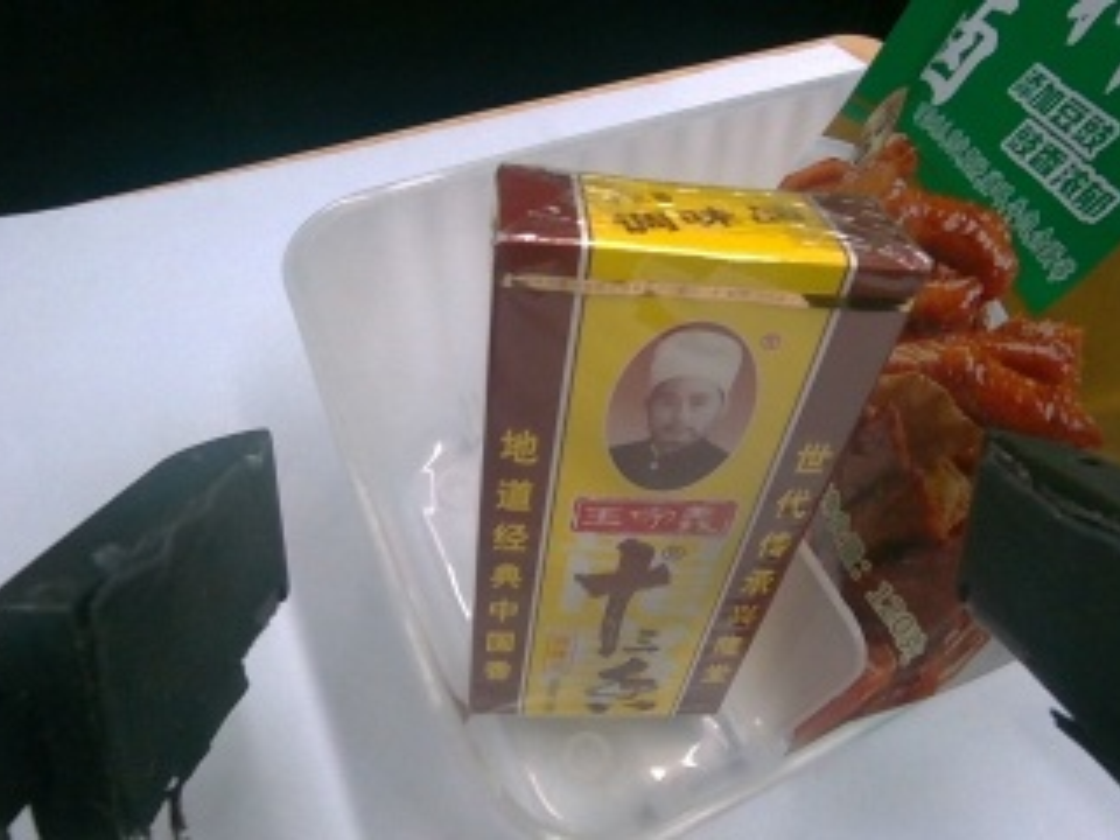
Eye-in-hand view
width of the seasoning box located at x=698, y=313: 5.7 cm
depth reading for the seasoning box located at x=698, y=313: 10.4 cm
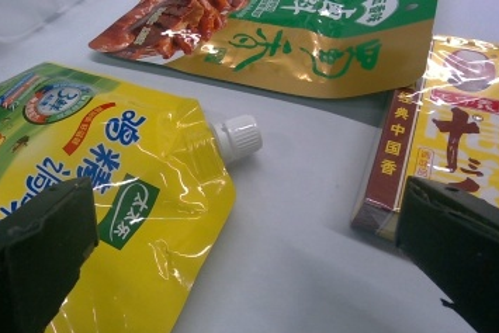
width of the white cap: 2.1 cm
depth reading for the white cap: 14.7 cm
